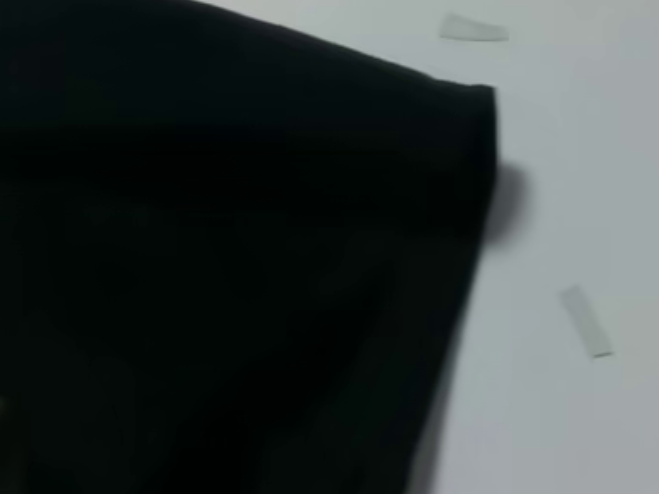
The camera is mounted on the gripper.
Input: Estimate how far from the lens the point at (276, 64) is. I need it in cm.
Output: Approximately 42.1 cm
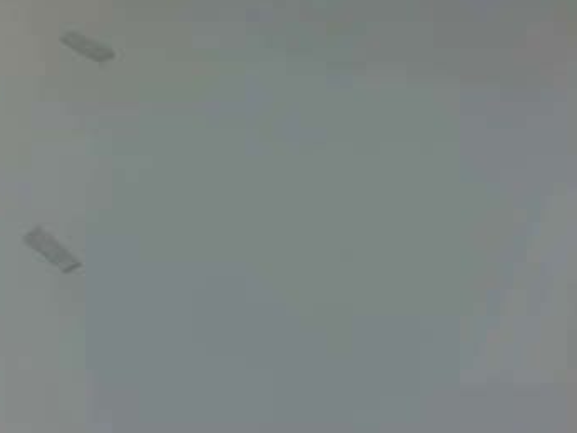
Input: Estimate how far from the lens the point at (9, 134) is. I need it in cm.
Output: Approximately 51.6 cm
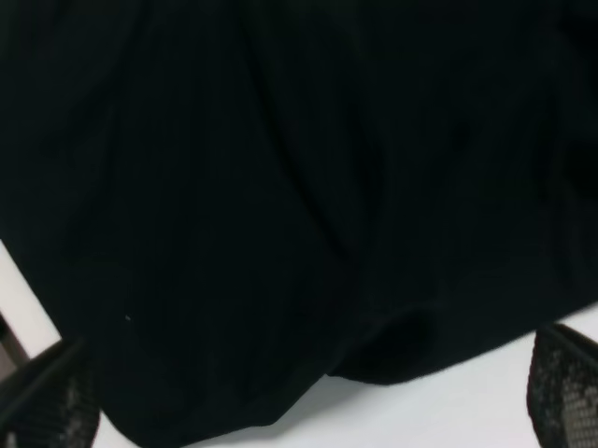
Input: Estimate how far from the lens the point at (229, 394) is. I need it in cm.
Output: Approximately 25.2 cm
